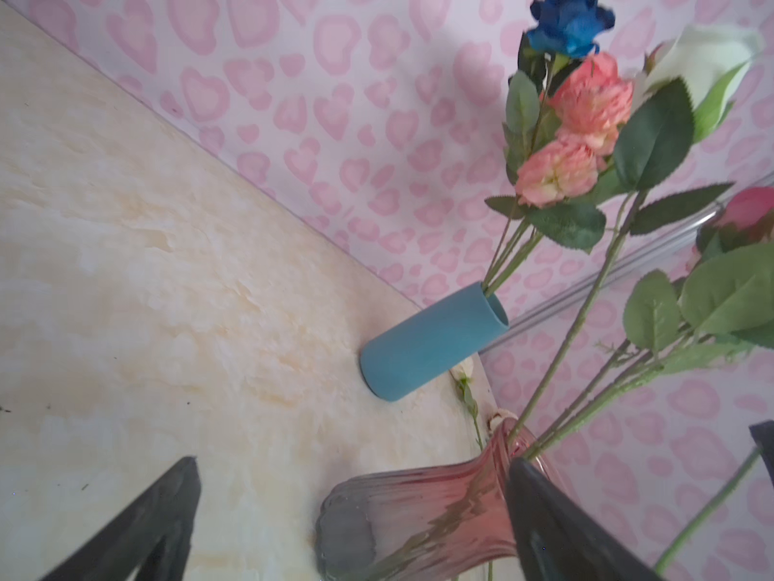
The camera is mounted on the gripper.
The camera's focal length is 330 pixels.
Prompt: From the tips of the fingers, how far is it to the broad leaf @ column 653, row 313? Use a full sentence.
Response: The separation between the fingertips and the broad leaf @ column 653, row 313 measures 25.4 cm.

Prompt: how far forward must the claw go to be level with the smooth blue vase @ column 414, row 352
Use a full sentence.
Response: The fingertips would come level with the smooth blue vase @ column 414, row 352 after a forward move of 31.3 cm.

Prompt: Estimate the left/right move needed to align the gripper with the smooth blue vase @ column 414, row 352. Use a full sentence.
Response: The lateral offset of the smooth blue vase @ column 414, row 352 from the gripper fingertips is 9.8 cm right.

